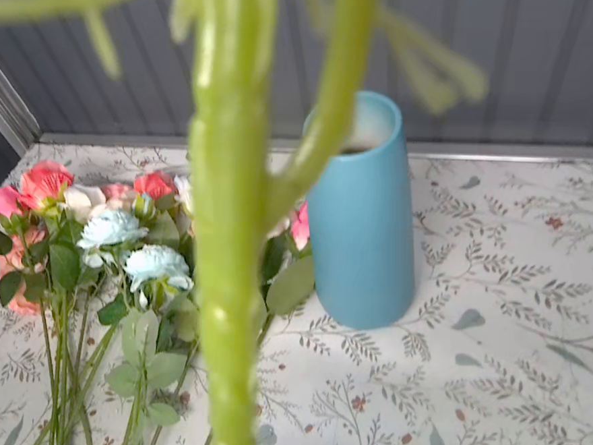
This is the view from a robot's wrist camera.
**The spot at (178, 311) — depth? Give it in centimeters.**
47.9 centimeters

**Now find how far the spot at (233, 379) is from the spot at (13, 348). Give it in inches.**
23.1 inches

